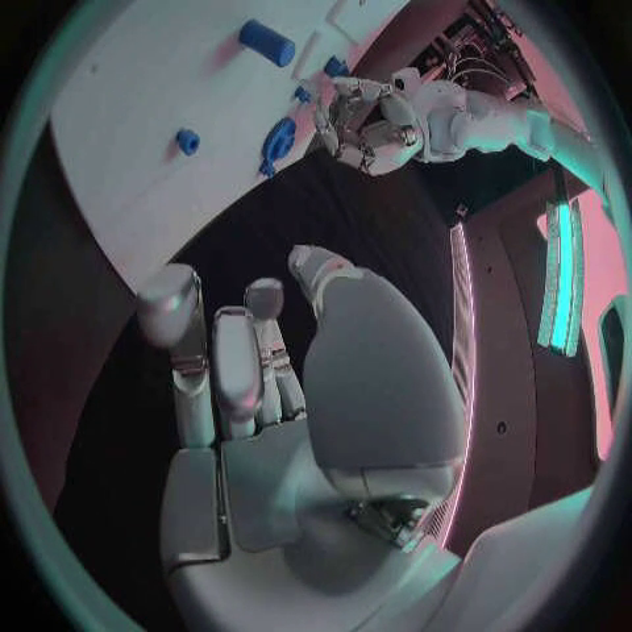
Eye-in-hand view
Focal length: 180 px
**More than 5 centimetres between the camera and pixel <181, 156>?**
yes

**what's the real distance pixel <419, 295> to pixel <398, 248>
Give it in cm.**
Close to 37.5 centimetres.

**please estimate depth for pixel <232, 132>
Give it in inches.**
5.1 inches, roughly.

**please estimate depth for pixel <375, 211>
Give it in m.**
Its depth is about 1.070 metres.

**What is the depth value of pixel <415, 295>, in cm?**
Its depth is about 124.4 centimetres.

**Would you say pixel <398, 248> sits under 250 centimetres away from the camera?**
yes

